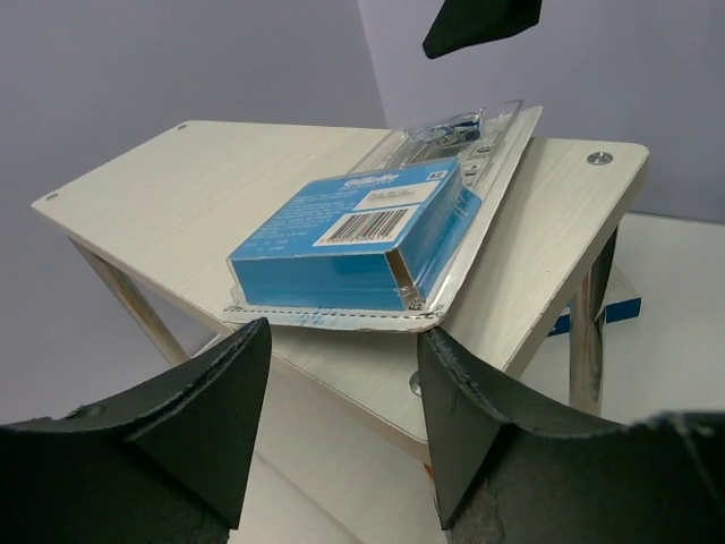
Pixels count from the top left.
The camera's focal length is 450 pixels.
Q1. Is the blue-and-white box seen at (360,240) at a distance of less than 2 cm from the tips of the gripper fingers? (Y/N)
A1. N

